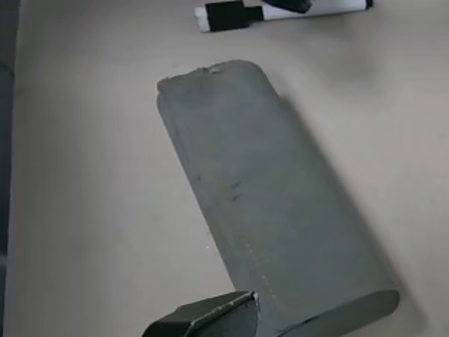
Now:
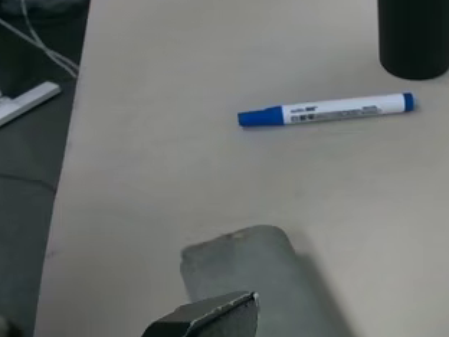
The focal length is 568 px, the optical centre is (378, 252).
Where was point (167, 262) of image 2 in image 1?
[143, 101]
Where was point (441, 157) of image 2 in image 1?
[421, 3]
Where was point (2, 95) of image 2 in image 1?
out of view
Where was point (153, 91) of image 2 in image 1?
out of view
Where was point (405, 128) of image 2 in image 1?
out of view
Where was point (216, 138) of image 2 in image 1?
out of view
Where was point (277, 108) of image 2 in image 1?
out of view
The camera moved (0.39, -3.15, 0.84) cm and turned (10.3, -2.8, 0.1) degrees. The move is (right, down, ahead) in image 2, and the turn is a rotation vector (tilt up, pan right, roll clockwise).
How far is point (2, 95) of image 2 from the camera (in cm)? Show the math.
In image 1: out of view, so can't triangulate
Depth ≈ 157.0 cm
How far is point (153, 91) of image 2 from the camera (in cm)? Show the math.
In image 1: out of view, so can't triangulate
Depth ≈ 42.7 cm
